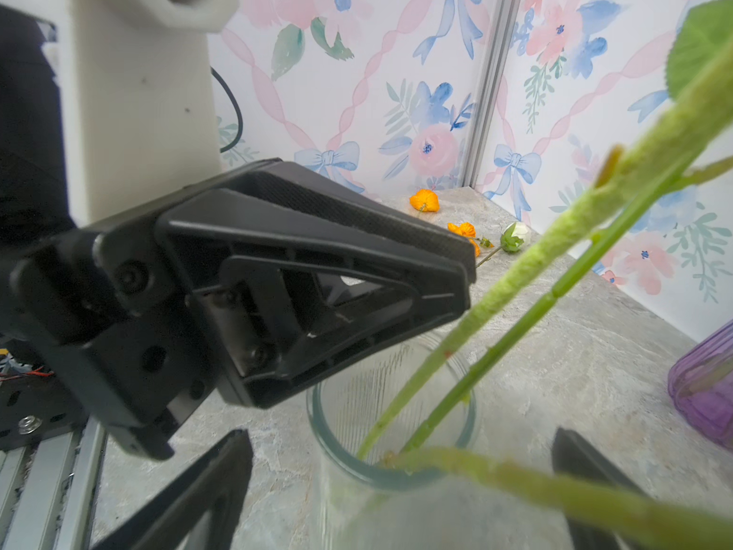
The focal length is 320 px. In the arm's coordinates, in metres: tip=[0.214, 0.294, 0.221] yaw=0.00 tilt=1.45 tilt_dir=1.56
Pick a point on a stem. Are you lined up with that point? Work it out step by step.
Stem: at (661, 525)
Where the gripper would land if lowered straight down: (391, 478)
Error right in the picture ≈ 0.045 m
Error up in the picture ≈ -0.027 m
Picture right, in the arm's axes = (cos(yaw), sin(yaw)) = (cos(0.00), sin(0.00)) = (1.000, 0.000)
Picture up, in the arm's axes = (-sin(yaw), cos(yaw)) = (0.000, 1.000)
Move = error right × picture right + error up × picture up = 0.045 × (1.000, 0.000) + (-0.027) × (0.000, 1.000) = (0.045, -0.027) m
Goal = tip + move = (0.214, 0.294) + (0.045, -0.027) = (0.259, 0.267) m
Distance to move = √(0.045² + (-0.027)²) = 0.052 m
Lined up (within 0.02 m)? 0.052 ≥ 0.02, so no
